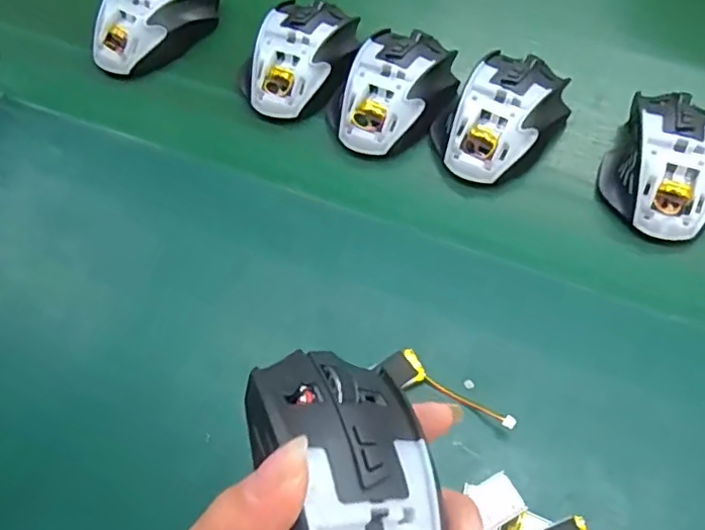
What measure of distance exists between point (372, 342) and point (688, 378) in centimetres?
17.7

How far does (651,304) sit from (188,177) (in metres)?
0.31

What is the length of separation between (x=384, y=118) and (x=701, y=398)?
25.8 centimetres

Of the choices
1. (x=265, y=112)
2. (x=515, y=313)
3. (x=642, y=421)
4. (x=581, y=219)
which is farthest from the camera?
(x=265, y=112)

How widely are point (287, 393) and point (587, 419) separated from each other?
7.35 inches

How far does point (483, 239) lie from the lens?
0.40m

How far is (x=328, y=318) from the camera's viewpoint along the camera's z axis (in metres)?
0.36

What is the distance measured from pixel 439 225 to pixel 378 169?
0.201 ft

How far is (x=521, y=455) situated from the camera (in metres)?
0.32

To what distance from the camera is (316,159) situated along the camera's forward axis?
0.43 m

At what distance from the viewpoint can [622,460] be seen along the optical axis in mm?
309

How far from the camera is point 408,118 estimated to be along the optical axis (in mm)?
420

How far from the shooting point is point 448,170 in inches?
16.51

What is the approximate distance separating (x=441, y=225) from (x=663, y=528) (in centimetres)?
21.1

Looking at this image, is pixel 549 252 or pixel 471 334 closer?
pixel 471 334

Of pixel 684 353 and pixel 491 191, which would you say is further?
pixel 491 191

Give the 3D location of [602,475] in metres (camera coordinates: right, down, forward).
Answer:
(0.127, 0.107, 0.305)

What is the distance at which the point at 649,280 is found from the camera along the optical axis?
1.226ft

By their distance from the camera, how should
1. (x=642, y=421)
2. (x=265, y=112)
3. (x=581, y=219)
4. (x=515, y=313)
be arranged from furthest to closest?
1. (x=265, y=112)
2. (x=581, y=219)
3. (x=515, y=313)
4. (x=642, y=421)

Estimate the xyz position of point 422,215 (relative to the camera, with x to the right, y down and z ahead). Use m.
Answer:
(0.047, -0.033, 0.406)

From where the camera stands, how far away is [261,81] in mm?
446

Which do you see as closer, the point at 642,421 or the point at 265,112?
the point at 642,421

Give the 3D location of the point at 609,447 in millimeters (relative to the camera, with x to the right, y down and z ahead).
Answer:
(133, 95, 313)
